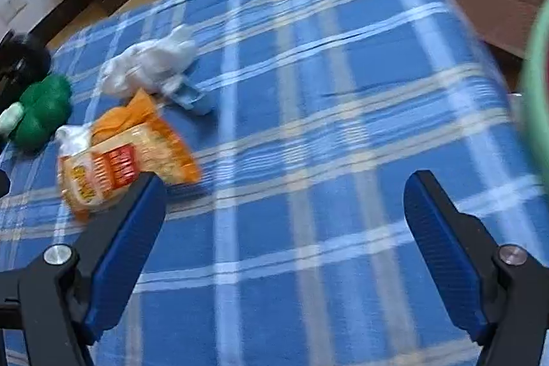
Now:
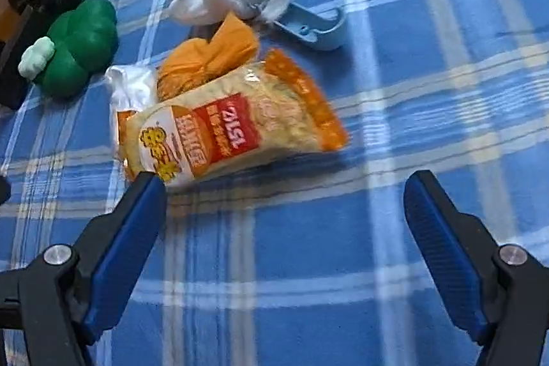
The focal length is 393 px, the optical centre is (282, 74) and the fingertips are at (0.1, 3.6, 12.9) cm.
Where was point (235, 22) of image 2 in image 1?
[142, 94]
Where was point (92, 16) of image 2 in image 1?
[53, 89]
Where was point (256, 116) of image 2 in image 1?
[140, 158]
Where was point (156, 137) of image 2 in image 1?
[80, 172]
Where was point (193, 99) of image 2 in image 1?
[103, 147]
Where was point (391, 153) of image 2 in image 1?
[233, 185]
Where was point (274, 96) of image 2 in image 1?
[154, 145]
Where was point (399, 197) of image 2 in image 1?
[235, 214]
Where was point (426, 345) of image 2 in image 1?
[248, 320]
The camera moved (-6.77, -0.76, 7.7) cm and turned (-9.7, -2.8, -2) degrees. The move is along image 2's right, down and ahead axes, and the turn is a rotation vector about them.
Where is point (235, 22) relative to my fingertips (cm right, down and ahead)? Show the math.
In image 1: (142, 94)
Lens distortion: too large to triangulate
Depth ≈ 21.1 cm
Right of the camera = (x − centre x) × depth / focal length = (235 − 282) × 21.1 / 393 = -2.5 cm
Down from the camera = (y − centre y) × depth / focal length = (22 − 74) × 21.1 / 393 = -2.8 cm
From the fingertips = (right, down, depth) − fingertips = (-2.5, -2.8, 21.1) − (0.1, 3.6, 12.9) = (-2.6, -6.4, 8.2) cm
If I closed now, would that point be between the fingertips? no
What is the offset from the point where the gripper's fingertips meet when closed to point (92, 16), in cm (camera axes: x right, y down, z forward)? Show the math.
In image 1: (53, 89)
Lens distortion: too large to triangulate
Depth ≈ 28.9 cm
Right of the camera ≈ -15.4 cm
Down from the camera ≈ -4.6 cm
From the fingertips = (right, down, depth) − fingertips = (-15.4, -4.6, 28.9) − (0.1, 3.6, 12.9) = (-15.5, -8.2, 16.0) cm
If I closed now, would that point be between the fingertips? no
